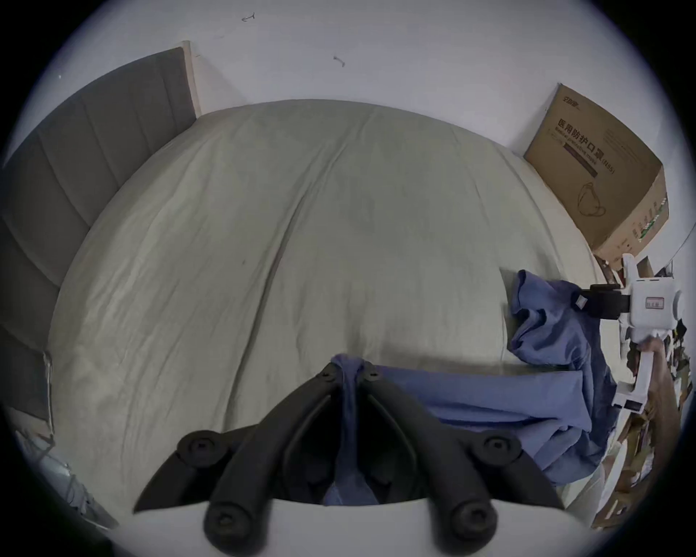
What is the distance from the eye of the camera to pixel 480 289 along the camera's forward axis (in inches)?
8.34

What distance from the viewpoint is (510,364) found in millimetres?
169

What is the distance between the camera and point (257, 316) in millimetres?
172

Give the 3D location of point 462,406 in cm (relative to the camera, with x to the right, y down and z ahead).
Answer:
(9.0, 10.0, 12.7)

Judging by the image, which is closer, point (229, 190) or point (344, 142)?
point (229, 190)

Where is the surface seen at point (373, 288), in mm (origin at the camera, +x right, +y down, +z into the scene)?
(24, 9, 198)

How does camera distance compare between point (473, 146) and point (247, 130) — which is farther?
point (473, 146)

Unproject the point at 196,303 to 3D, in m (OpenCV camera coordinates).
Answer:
(-0.152, 0.024, 0.169)

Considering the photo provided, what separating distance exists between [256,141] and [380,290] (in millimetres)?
400

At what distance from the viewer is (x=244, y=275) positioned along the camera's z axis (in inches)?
7.48

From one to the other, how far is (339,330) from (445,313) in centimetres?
10.8

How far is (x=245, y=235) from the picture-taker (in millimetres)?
215

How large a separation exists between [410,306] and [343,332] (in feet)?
0.232

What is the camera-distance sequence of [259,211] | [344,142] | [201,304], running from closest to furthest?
[201,304] → [259,211] → [344,142]

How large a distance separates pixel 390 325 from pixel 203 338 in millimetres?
173

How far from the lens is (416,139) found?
41.4 centimetres

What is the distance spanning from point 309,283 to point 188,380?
0.149 meters

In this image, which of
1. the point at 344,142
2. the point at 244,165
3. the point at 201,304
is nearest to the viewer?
the point at 201,304

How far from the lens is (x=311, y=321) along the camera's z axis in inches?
6.92

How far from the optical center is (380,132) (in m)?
0.405

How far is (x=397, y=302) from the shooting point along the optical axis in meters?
0.194

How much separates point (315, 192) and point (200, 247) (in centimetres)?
16.4
